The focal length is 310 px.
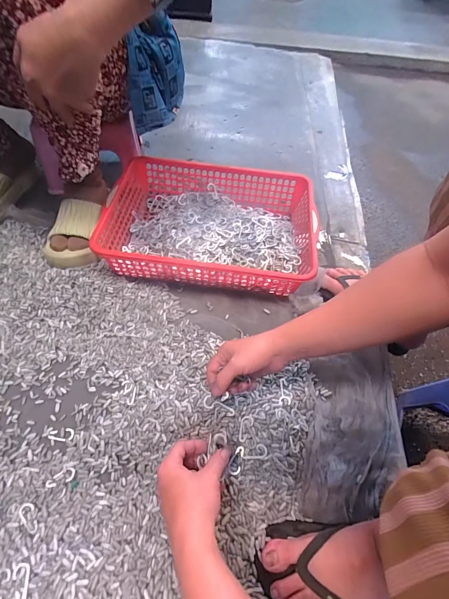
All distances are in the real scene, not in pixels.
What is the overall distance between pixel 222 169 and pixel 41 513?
0.680 metres

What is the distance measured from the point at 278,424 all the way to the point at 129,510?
0.760ft

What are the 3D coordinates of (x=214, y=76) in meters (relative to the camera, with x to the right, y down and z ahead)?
(-0.036, -0.817, 1.150)

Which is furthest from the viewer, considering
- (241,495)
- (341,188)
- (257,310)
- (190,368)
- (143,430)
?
(341,188)

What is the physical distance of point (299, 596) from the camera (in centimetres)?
36.2

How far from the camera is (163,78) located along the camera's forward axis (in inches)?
23.88

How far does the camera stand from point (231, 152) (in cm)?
93.0

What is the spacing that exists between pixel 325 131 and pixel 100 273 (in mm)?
845

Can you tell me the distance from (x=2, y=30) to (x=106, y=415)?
505mm

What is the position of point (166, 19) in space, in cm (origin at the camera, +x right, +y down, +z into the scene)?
(-10.0, -47.8, 53.5)

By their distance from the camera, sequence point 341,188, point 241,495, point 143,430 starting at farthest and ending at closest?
1. point 341,188
2. point 143,430
3. point 241,495

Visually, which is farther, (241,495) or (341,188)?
(341,188)

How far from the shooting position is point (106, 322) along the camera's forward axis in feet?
1.880

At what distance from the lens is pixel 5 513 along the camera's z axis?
0.408 meters

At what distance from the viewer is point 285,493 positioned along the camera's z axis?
0.430 meters

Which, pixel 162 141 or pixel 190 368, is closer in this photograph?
pixel 190 368

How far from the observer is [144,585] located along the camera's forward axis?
13.56 inches

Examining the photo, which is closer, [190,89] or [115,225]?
[115,225]

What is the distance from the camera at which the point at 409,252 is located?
33.9 centimetres

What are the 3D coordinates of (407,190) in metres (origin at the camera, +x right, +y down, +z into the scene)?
(0.633, -0.377, 1.083)

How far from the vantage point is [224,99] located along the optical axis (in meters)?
1.092

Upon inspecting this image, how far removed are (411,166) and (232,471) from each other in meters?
1.268

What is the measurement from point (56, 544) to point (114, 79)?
66.9 centimetres
